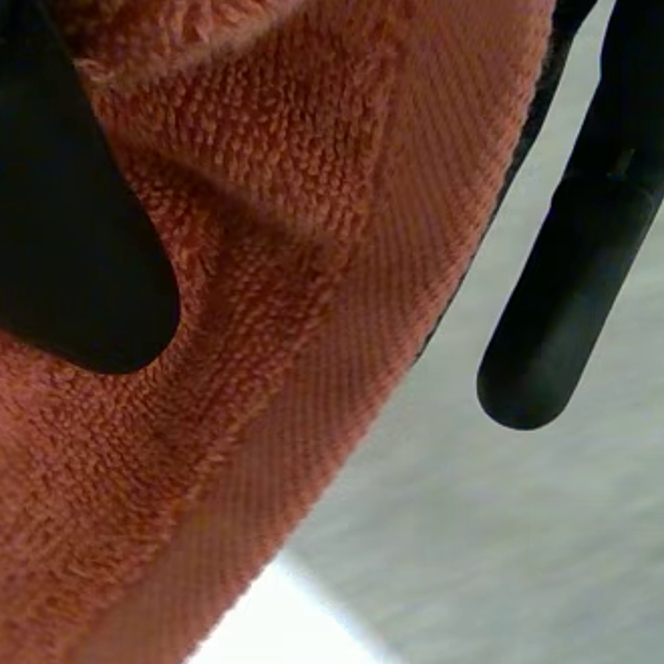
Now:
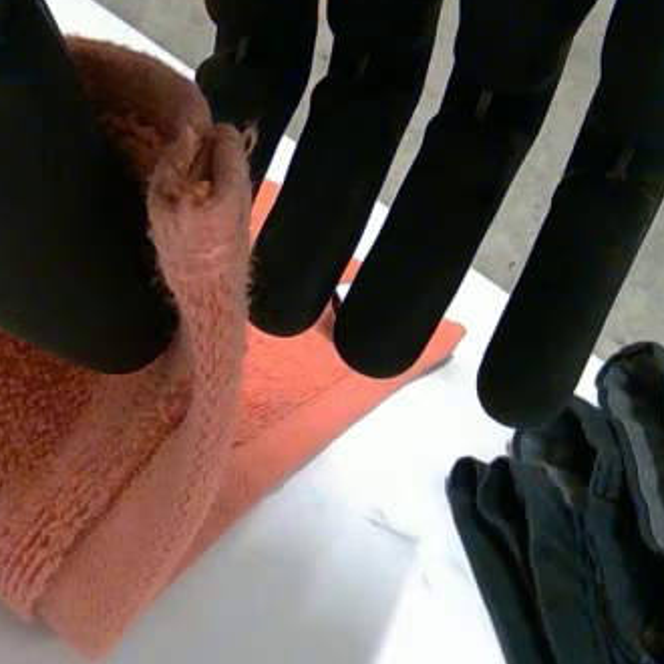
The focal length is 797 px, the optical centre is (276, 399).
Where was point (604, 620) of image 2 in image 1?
out of view
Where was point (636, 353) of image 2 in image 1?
out of view
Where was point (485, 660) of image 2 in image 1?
out of view
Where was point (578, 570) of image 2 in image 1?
out of view
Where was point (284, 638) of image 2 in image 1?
out of view
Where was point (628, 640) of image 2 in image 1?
out of view
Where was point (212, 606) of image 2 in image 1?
out of view
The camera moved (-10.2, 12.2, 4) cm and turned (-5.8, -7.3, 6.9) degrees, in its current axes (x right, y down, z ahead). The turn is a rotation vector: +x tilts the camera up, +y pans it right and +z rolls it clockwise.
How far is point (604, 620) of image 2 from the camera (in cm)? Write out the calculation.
Same point in image 1: out of view, so can't triangulate
Estimated depth: about 22.6 cm
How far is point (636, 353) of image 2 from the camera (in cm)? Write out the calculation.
Same point in image 1: out of view, so can't triangulate
Estimated depth: about 31.5 cm
